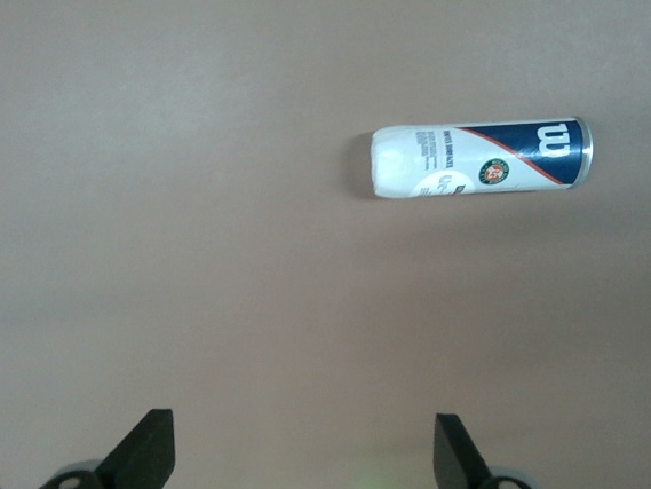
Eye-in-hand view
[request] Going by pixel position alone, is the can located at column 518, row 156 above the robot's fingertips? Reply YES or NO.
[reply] YES.
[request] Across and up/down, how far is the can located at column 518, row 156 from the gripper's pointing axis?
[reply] Right 19.5 cm, up 15.1 cm.
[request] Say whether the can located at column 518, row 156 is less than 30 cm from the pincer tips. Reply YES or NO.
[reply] NO.
